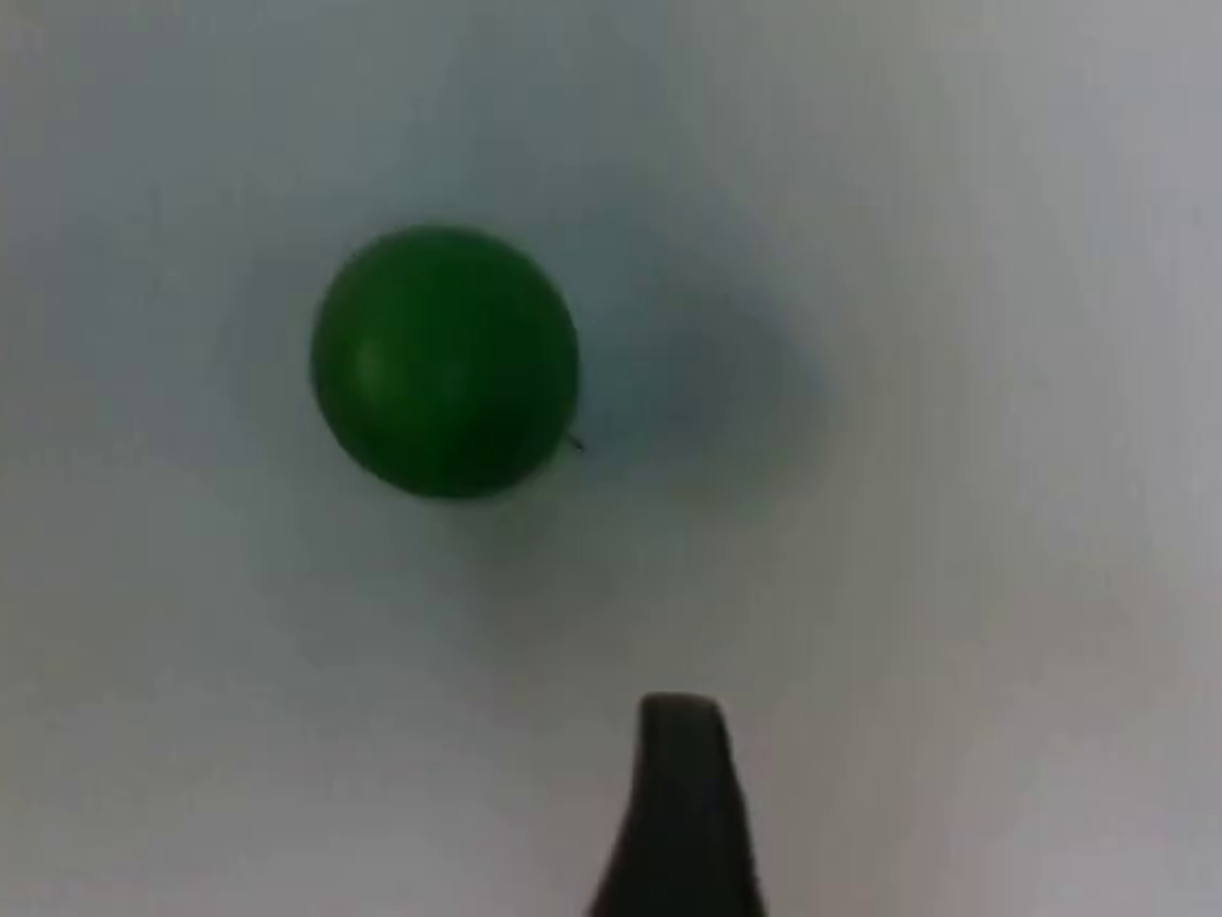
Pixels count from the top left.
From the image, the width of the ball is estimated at 4 centimetres.
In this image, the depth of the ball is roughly 20 centimetres.
